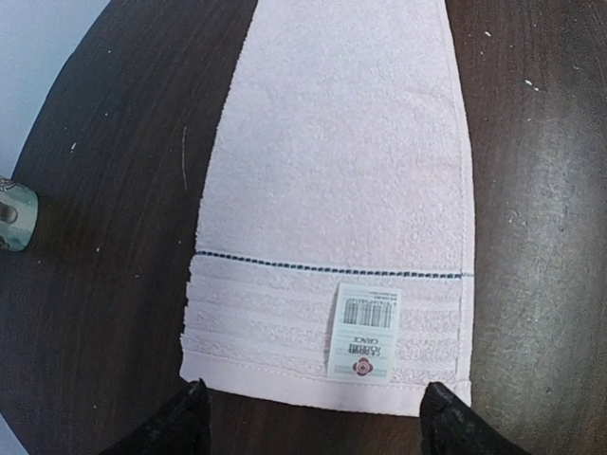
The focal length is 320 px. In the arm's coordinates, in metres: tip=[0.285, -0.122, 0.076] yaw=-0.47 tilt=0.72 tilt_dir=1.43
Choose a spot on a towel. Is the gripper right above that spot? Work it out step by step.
Towel: pixel (338, 185)
Where the gripper would land: (349, 370)
Error right in the picture ~ -0.004 m
Error up in the picture ~ 0.099 m
Picture right, in the arm's axes = (cos(yaw), sin(yaw)) = (cos(-0.47), sin(-0.47)) = (0.892, -0.453)
Picture up, in the arm's axes = (-sin(yaw), cos(yaw)) = (0.453, 0.892)
Move = error right * picture right + error up * picture up = -0.004 * (0.892, -0.453) + 0.099 * (0.453, 0.892) = (0.041, 0.090) m
Target = tip + move = (0.285, -0.122) + (0.041, 0.090) = (0.326, -0.032) m
Length of the move = sqrt(0.041**2 + 0.090**2) = 0.099 m
Lined up (within 0.02 m)? 0.099 >= 0.02, so no
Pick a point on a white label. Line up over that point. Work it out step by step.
White label: pixel (367, 312)
Where the gripper would land: (349, 370)
Error right in the picture ~ 0.010 m
Error up in the picture ~ 0.030 m
Picture right, in the arm's axes = (cos(yaw), sin(yaw)) = (cos(-0.47), sin(-0.47)) = (0.892, -0.453)
Picture up, in the arm's axes = (-sin(yaw), cos(yaw)) = (0.453, 0.892)
Move = error right * picture right + error up * picture up = 0.010 * (0.892, -0.453) + 0.030 * (0.453, 0.892) = (0.023, 0.022) m
Target = tip + move = (0.285, -0.122) + (0.023, 0.022) = (0.308, -0.100) m
Length of the move = sqrt(0.023**2 + 0.022**2) = 0.032 m
Lined up before the move (within 0.02 m)? 0.032 >= 0.02, so no
